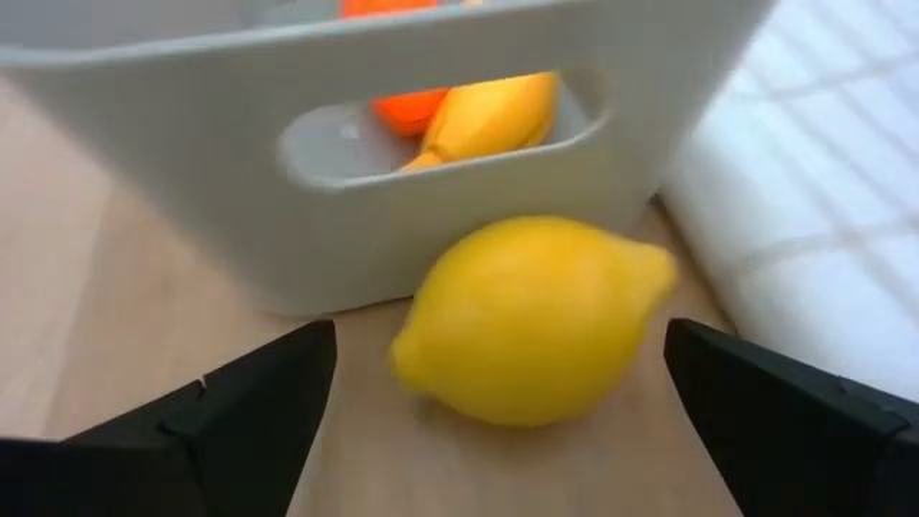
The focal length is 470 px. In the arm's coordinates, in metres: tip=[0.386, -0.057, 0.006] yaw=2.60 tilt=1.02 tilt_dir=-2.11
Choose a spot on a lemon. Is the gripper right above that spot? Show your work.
Lemon: at (540, 295)
Spot straight below the gripper: (506, 344)
Gap right in the image ≈ 0.004 m
Gap up in the image ≈ -0.005 m, after correcting for the viewing angle (in raw pixels, the point is above the landing spot)
Image right, in the arm's axes = (cos(yaw), sin(yaw)) = (cos(2.60), sin(2.60)) = (-0.857, 0.516)
Image up, in the arm's axes = (-sin(yaw), cos(yaw)) = (-0.516, -0.857)
Move = gap right × image right + gap up × image up = 0.004 × (-0.857, 0.516) + (-0.005) × (-0.516, -0.857) = (-0.001, 0.006) m
Goal = tip + move = (0.386, -0.057) + (-0.001, 0.006) = (0.385, -0.051) m
Length of the move = √((-0.001)² + 0.006²) = 0.006 m
Lined up (within 0.02 m)? 0.006 < 0.02, so yes
